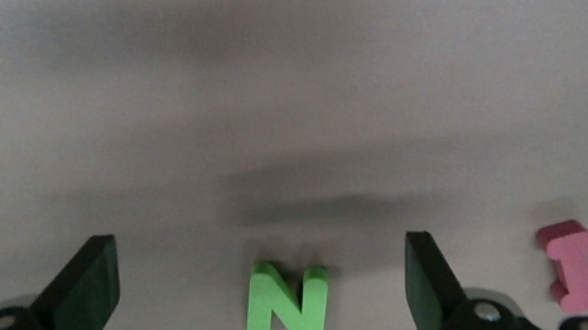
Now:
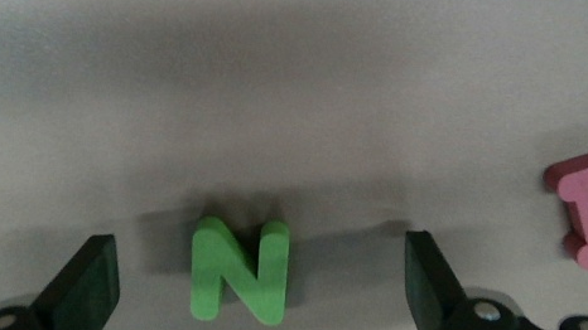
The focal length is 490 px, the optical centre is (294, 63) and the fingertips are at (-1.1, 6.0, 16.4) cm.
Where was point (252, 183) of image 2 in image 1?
[298, 236]
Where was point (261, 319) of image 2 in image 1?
out of view
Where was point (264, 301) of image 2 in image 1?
out of view
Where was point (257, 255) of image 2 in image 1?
[301, 293]
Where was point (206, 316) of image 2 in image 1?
out of view
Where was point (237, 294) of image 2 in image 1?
[284, 323]
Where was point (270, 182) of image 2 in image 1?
[311, 233]
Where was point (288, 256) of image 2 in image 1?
[327, 295]
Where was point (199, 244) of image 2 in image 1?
[255, 286]
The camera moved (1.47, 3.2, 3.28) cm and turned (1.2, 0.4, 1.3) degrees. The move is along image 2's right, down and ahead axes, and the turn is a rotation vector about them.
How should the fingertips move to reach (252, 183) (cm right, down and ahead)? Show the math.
In image 1: (298, 236)
Lens distortion: small
With the camera's turn undone = (298, 236) rotated by (-1.2, -0.4, -1.3) degrees = (299, 248)
Shift in y = 248 - 183 = 65 px
Pixels from centre = 248 - 63 = 185 px
Depth = (focal length · move down - pixels from centre · move ahead) / shift = (490 · 3.2 - 185 · 3.28) / 65 = (1568 - 606.8) / 65 = 961.2 / 65 = 14.8 cm
Right of the camera = (x - centre x) · depth / focal length = (252 - 294) · 14.8 / 490 = -1.3 cm
Down from the camera = (y - centre y) · depth / focal length = (183 - 63) · 14.8 / 490 = 3.6 cm
From the fingertips = (right, down, depth) - fingertips = (-1.3, 3.6, 14.8) - (-1.1, 6.0, 16.4) = (-0.2, -2.4, -1.6) cm
Between the fingers? no
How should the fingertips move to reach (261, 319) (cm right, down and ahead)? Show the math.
In image 1: out of view, so can't triangulate
Depth ≈ 14.8 cm
Right of the camera = (x - centre x) · depth / focal length = (261 - 294) · 14.8 / 490 = -1.0 cm
Down from the camera = (y - centre y) · depth / focal length = (319 - 63) · 14.8 / 490 = 7.7 cm
From the fingertips = (right, down, depth) - fingertips = (-1.0, 7.7, 14.8) - (-1.1, 6.0, 16.4) = (0.1, 1.7, -1.6) cm
Between the fingers? maybe
